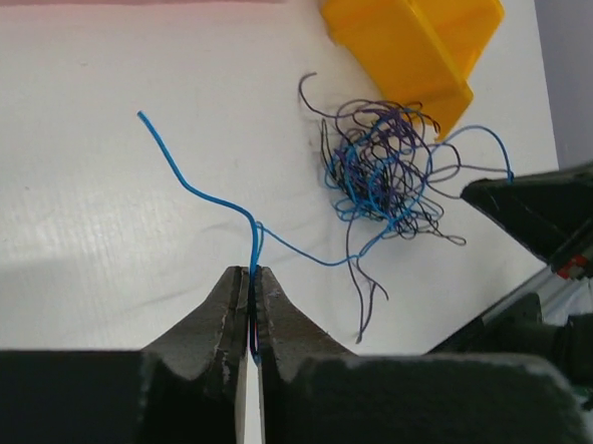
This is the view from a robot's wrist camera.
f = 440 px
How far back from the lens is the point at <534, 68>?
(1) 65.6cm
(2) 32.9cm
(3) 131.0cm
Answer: 1
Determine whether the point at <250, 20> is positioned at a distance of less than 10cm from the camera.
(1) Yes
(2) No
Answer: 2
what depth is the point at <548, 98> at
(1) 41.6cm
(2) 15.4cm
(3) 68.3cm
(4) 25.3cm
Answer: 3
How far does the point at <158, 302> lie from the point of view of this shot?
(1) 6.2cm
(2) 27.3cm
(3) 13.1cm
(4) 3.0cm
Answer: 2
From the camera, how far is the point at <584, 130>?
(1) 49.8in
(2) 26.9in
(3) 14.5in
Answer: 2
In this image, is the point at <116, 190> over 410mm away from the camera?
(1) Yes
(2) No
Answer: 2
